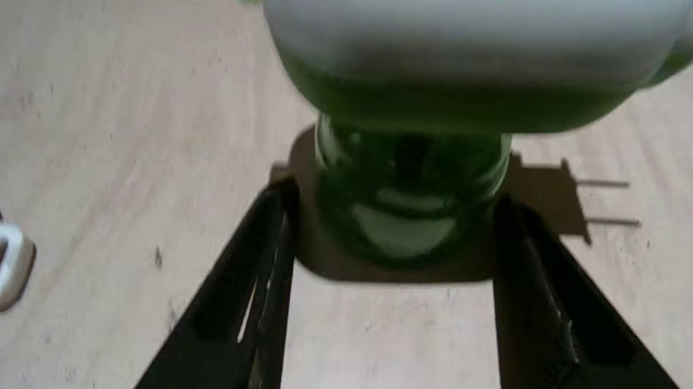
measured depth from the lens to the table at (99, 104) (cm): 14
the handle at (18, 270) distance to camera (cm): 11
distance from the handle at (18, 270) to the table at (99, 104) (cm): 5
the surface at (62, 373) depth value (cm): 10
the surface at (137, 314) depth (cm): 11
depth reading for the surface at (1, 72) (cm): 15
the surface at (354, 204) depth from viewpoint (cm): 11
